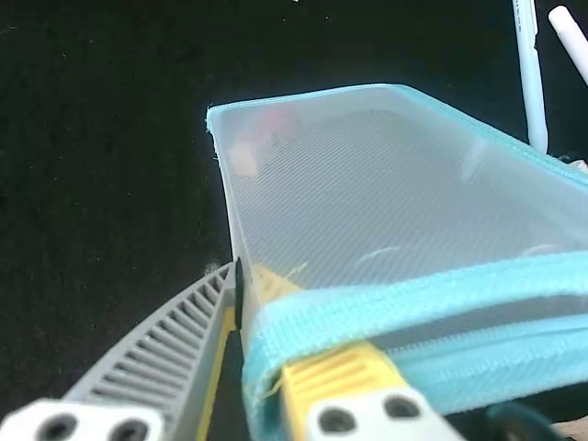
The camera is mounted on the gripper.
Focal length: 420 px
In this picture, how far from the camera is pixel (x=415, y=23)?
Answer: 28.1 centimetres
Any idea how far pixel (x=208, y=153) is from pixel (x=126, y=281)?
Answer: 9.6 centimetres
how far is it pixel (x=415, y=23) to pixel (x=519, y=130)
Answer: 9.9 centimetres
